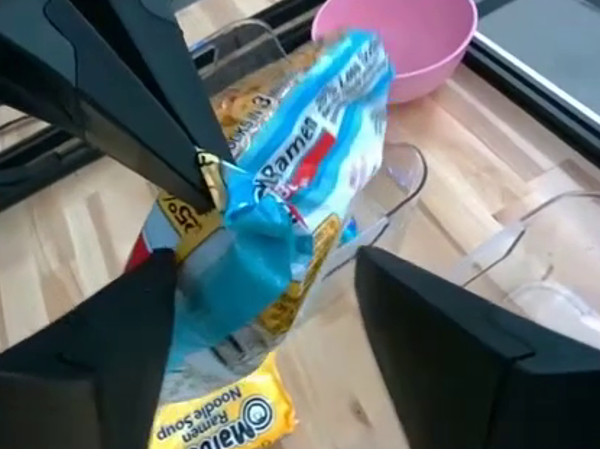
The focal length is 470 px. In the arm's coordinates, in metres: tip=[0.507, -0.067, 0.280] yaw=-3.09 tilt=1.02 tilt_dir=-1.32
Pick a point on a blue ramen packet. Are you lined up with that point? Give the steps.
Blue ramen packet: at (314, 139)
Spot straight below the gripper: (276, 275)
Error right in the picture ≈ 0.014 m
Error up in the picture ≈ 0.034 m
Picture right, in the arm's axes = (cos(yaw), sin(yaw)) = (cos(-3.09), sin(-3.09)) = (-0.999, -0.052)
Picture up, in the arm's axes = (-sin(yaw), cos(yaw)) = (0.052, -0.999)
Move = error right · picture right + error up · picture up = 0.014 · (-0.999, -0.052) + 0.034 · (0.052, -0.999) = (-0.012, -0.035) m
New position = tip + move = (0.507, -0.067) + (-0.012, -0.035) = (0.495, -0.102) m
Distance to move = √((-0.012)² + (-0.035)²) = 0.037 m
Lined up (within 0.02 m)? 0.037 ≥ 0.02, so no
